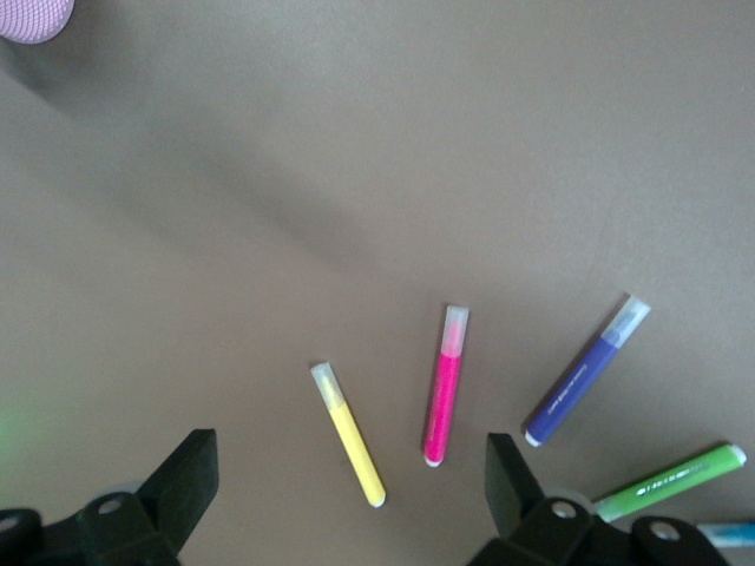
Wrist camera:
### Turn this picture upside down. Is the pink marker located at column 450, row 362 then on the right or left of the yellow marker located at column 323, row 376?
Left.

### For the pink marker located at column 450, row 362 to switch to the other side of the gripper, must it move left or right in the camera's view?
Left.

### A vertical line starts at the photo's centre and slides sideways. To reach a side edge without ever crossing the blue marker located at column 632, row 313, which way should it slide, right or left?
Left.

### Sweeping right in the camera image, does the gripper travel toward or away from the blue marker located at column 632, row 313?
Toward.

